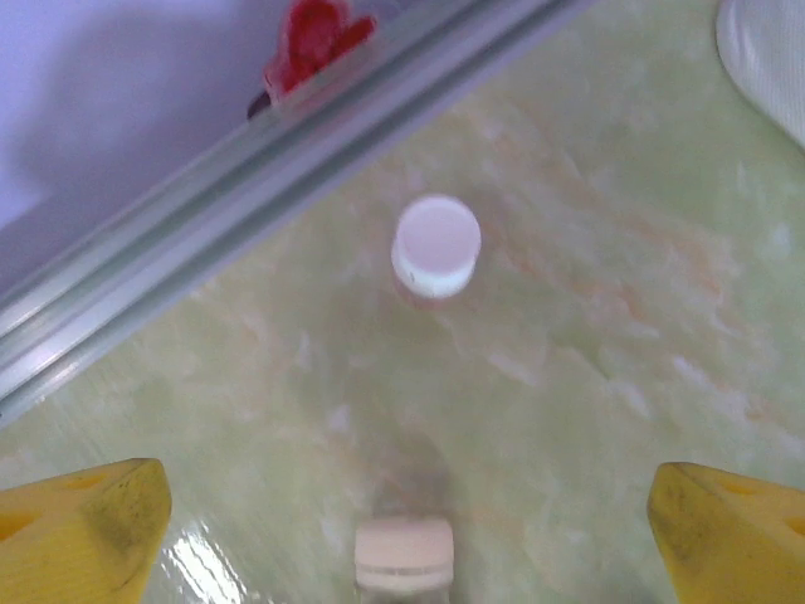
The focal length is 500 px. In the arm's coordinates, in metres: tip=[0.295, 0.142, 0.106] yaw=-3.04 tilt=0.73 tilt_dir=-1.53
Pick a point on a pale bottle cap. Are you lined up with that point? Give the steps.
Pale bottle cap: pixel (403, 556)
Spot straight below the gripper: (395, 435)
Offset right in the image ≈ 0.001 m
Offset up in the image ≈ -0.035 m
Image right, in the arm's axes = (cos(yaw), sin(yaw)) = (cos(-3.04), sin(-3.04)) = (-0.995, -0.101)
Image up, in the arm's axes = (-sin(yaw), cos(yaw)) = (0.101, -0.995)
Move = offset right × image right + offset up × image up = 0.001 × (-0.995, -0.101) + (-0.035) × (0.101, -0.995) = (-0.005, 0.035) m
New position = tip + move = (0.295, 0.142) + (-0.005, 0.035) = (0.290, 0.177) m
Distance to move = √((-0.005)² + 0.035²) = 0.035 m
Lined up (within 0.02 m)? 0.035 ≥ 0.02, so no
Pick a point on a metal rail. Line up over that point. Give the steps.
Metal rail: pixel (239, 170)
Spot straight below the gripper: (395, 435)
Offset right in the image ≈ -0.067 m
Offset up in the image ≈ 0.107 m
Image right, in the arm's axes = (cos(yaw), sin(yaw)) = (cos(-3.04), sin(-3.04)) = (-0.995, -0.101)
Image up, in the arm's axes = (-sin(yaw), cos(yaw)) = (0.101, -0.995)
Move = offset right × image right + offset up × image up = -0.067 × (-0.995, -0.101) + 0.107 × (0.101, -0.995) = (0.077, -0.100) m
New position = tip + move = (0.295, 0.142) + (0.077, -0.100) = (0.372, 0.042) m
Distance to move = √(0.077² + (-0.100)²) = 0.126 m
Lined up to begin with (within 0.02 m)? 0.126 ≥ 0.02, so no
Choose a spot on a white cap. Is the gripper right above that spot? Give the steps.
White cap: pixel (435, 246)
Spot straight below the gripper: (395, 435)
Offset right in the image ≈ 0.010 m
Offset up in the image ≈ 0.056 m
Image right, in the arm's axes = (cos(yaw), sin(yaw)) = (cos(-3.04), sin(-3.04)) = (-0.995, -0.101)
Image up, in the arm's axes = (-sin(yaw), cos(yaw)) = (0.101, -0.995)
Move = offset right × image right + offset up × image up = 0.010 × (-0.995, -0.101) + 0.056 × (0.101, -0.995) = (-0.004, -0.057) m
New position = tip + move = (0.295, 0.142) + (-0.004, -0.057) = (0.291, 0.085) m
Distance to move = √((-0.004)² + (-0.057)²) = 0.057 m
Lined up (within 0.02 m)? 0.057 ≥ 0.02, so no
